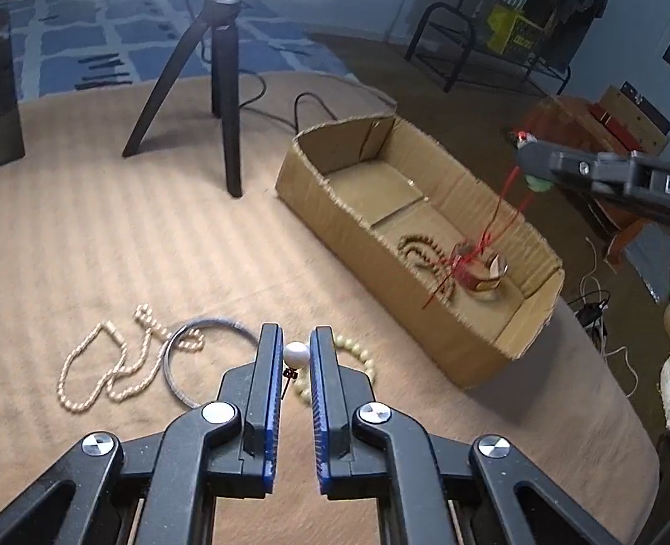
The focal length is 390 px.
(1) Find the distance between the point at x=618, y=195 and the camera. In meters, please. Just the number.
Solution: 0.130
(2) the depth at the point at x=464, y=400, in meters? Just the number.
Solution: 0.293
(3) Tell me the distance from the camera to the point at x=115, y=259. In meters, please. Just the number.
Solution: 0.260
